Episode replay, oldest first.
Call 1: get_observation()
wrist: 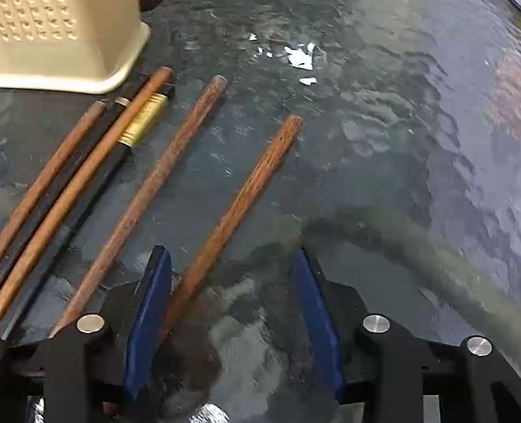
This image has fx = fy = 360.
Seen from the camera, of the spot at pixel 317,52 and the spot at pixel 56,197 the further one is the spot at pixel 317,52.
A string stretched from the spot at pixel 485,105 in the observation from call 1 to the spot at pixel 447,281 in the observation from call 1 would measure 12.3 cm.
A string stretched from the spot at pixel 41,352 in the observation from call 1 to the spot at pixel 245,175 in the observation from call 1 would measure 10.8 cm.
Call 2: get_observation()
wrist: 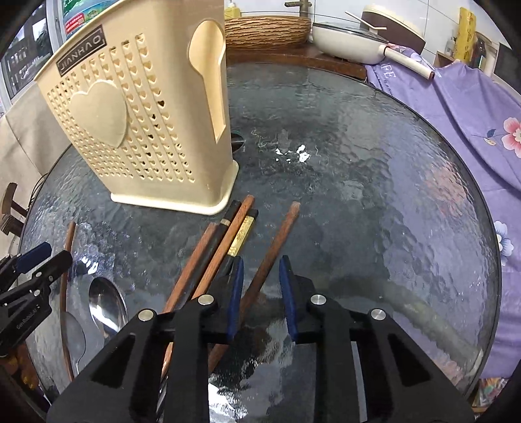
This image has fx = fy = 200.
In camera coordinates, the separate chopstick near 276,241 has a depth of 14.3 cm.
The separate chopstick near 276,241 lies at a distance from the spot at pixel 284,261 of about 3.2 cm.
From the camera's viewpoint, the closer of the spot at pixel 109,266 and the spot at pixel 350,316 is the spot at pixel 350,316.
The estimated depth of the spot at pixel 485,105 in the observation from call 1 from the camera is 18.7 cm.
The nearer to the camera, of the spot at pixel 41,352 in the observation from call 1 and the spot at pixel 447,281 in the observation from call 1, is the spot at pixel 41,352 in the observation from call 1.
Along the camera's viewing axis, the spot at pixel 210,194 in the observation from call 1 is 14.7 cm out.
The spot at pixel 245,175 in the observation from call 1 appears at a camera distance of 15.2 cm.
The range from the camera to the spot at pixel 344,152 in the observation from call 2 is 19.8 cm.
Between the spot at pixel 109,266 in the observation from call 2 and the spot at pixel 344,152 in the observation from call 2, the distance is 25.5 cm.
